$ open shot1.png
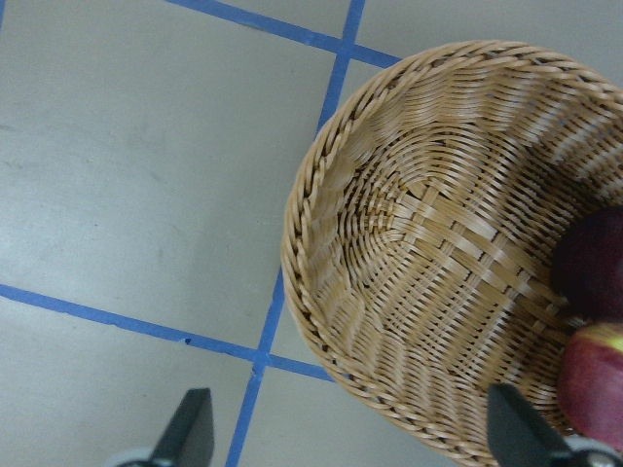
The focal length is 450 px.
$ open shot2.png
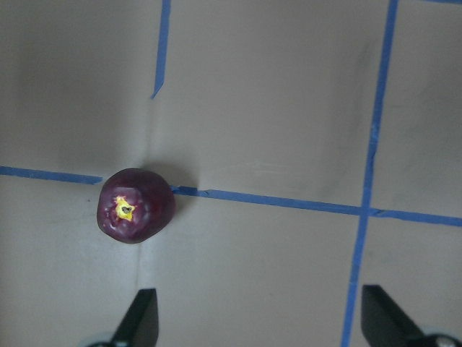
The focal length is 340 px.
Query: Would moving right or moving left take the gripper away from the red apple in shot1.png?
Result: Left.
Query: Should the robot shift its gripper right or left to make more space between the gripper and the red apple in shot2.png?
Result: Right.
